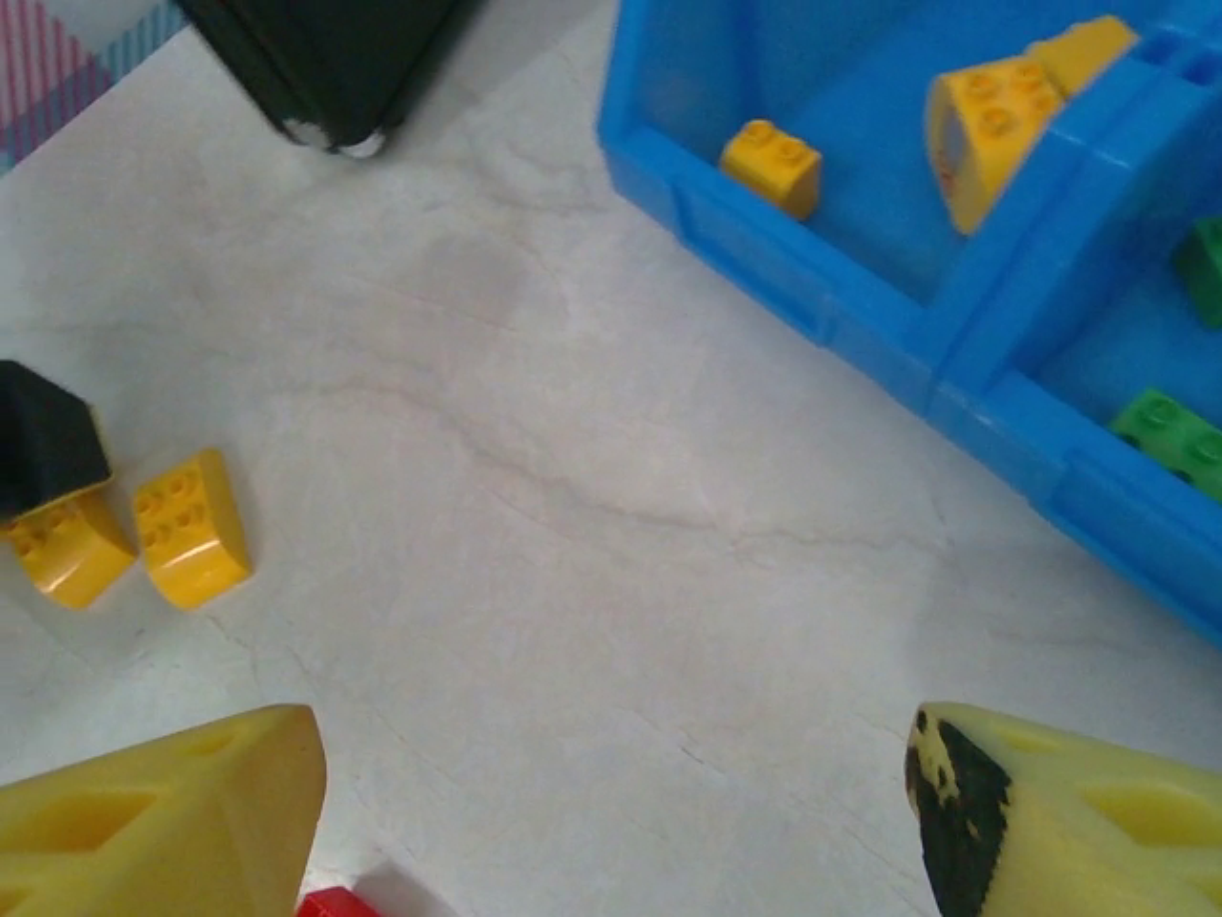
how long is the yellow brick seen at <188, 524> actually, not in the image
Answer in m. 0.055 meters.
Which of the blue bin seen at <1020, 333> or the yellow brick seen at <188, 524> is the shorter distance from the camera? The blue bin.
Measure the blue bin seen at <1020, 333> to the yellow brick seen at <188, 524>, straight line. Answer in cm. 29.4 centimeters.
